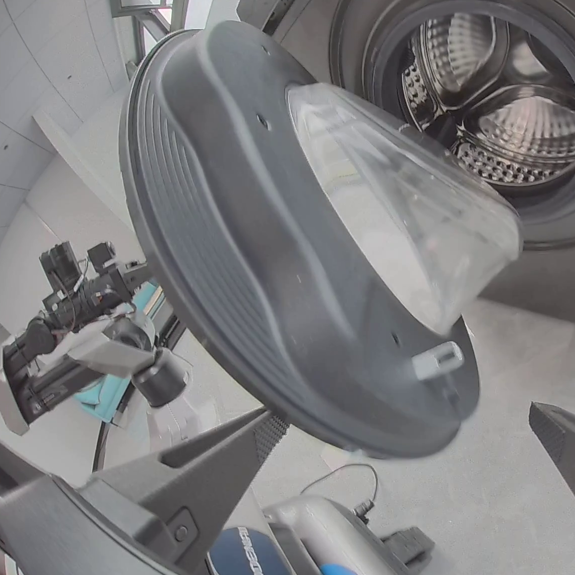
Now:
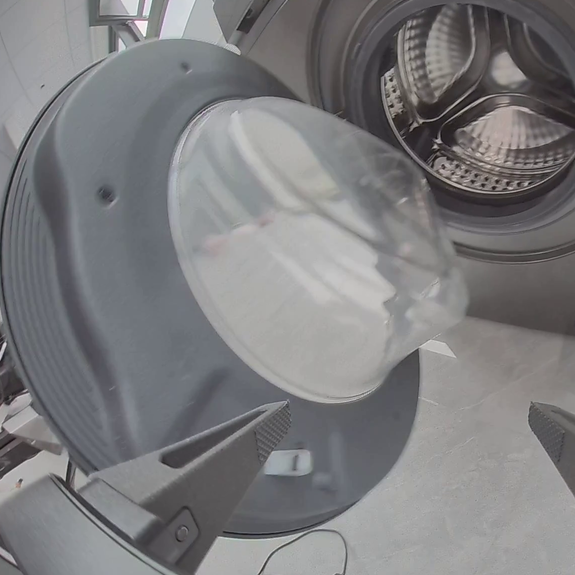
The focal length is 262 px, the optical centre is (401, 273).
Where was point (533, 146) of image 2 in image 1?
[557, 135]
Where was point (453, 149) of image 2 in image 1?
[477, 136]
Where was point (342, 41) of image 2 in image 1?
[362, 45]
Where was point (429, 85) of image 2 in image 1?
[452, 73]
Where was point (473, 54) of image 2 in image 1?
[494, 44]
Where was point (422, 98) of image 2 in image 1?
[445, 86]
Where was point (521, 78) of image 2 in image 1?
[542, 70]
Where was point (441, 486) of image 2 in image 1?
[448, 455]
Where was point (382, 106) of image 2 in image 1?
[403, 100]
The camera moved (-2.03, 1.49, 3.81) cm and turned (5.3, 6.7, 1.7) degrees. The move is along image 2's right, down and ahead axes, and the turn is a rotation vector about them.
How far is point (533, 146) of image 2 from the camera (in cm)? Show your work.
Match in image 1: (557, 135)
Lens distortion: too large to triangulate
Depth by eye ≈ 49.0 cm
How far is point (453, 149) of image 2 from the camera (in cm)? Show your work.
Match in image 1: (477, 136)
Lens distortion: too large to triangulate
Depth by eye ≈ 58.9 cm
